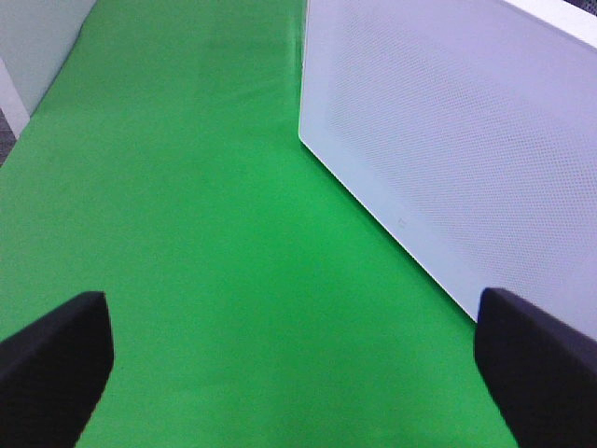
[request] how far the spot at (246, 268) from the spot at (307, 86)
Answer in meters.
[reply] around 0.203 m
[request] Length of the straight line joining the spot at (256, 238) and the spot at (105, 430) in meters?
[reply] around 0.203 m
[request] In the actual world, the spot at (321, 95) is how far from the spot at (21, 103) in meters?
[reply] around 0.369 m
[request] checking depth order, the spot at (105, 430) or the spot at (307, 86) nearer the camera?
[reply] the spot at (105, 430)
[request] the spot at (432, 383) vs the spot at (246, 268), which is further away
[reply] the spot at (246, 268)
